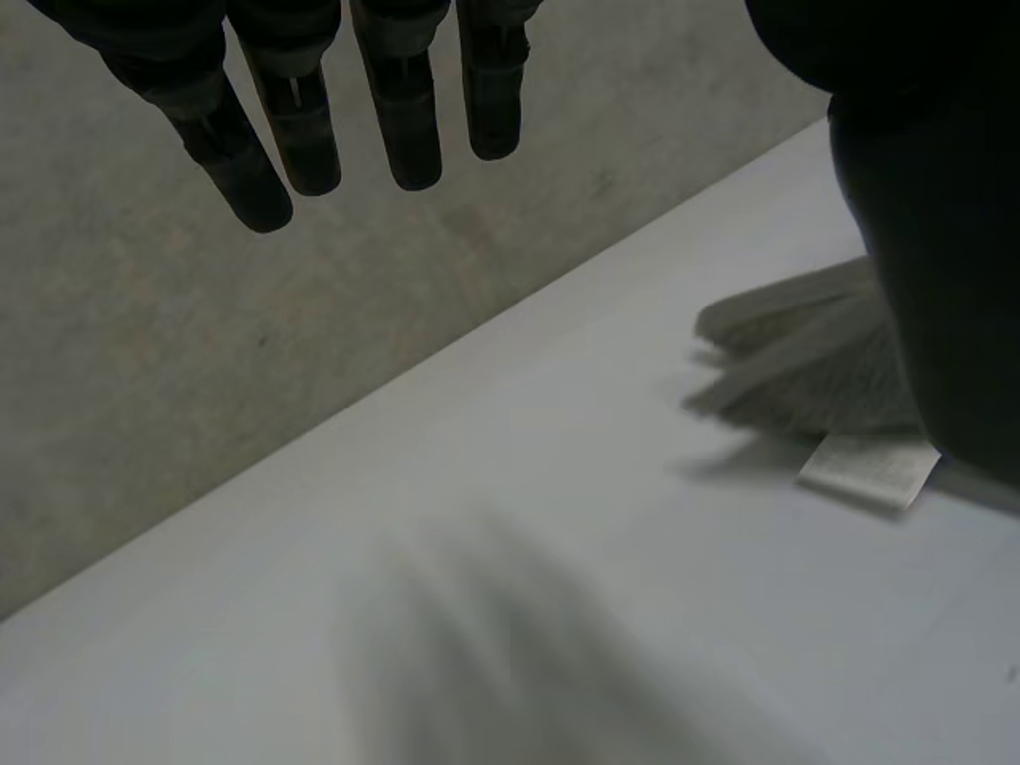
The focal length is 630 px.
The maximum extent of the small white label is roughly 0.04 m.
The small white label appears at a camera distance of 0.24 m.
